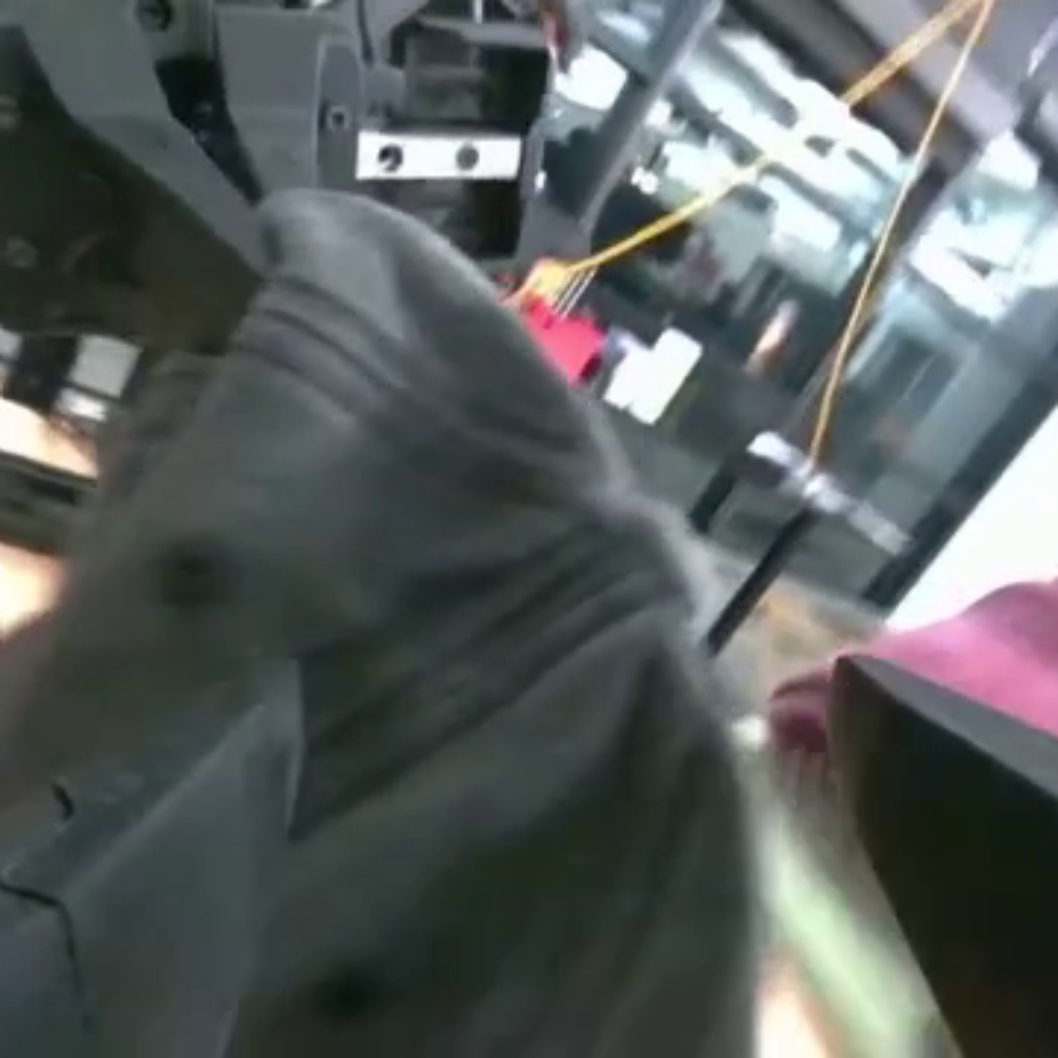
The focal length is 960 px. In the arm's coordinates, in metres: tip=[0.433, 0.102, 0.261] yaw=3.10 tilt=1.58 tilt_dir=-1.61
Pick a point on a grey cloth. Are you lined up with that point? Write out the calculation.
Grey cloth: pixel (412, 648)
Spot straight below the gripper: (514, 810)
Offset right in the image ≈ -0.019 m
Offset up in the image ≈ 0.013 m
Image right, in the arm's axes = (cos(yaw), sin(yaw)) = (cos(3.10), sin(3.10)) = (-0.999, 0.042)
Image up, in the arm's axes = (-sin(yaw), cos(yaw)) = (-0.042, -0.999)
Move = offset right · image right + offset up · image up = -0.019 · (-0.999, 0.042) + 0.013 · (-0.042, -0.999) = (0.018, -0.014) m
Target = tip + move = (0.433, 0.102) + (0.018, -0.014) = (0.451, 0.088) m
Length of the move = √(0.018² + (-0.014)²) = 0.023 m
Lined up (within 0.02 m)? 0.023 ≥ 0.02, so no
